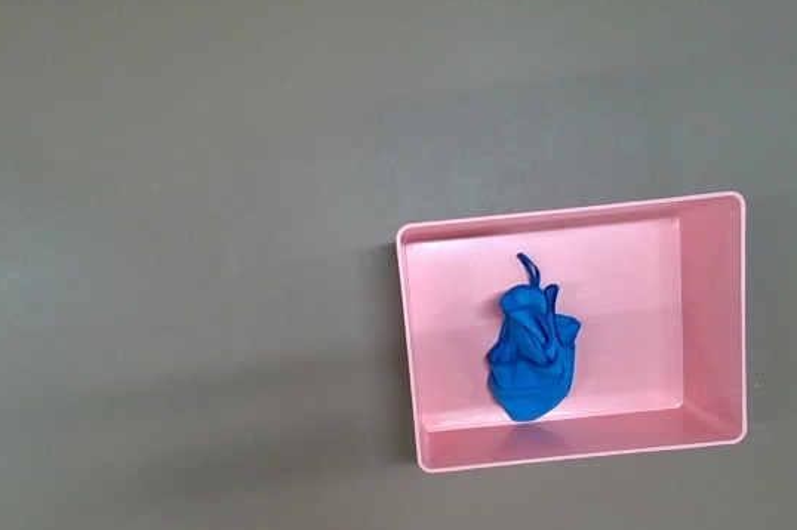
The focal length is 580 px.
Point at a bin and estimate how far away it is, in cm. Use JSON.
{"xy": [708, 321], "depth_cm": 57.6}
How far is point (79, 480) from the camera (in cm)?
66.3
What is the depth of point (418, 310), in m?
0.624
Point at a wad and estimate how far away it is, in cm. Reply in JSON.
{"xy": [534, 363], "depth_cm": 58.6}
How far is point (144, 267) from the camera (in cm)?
62.3
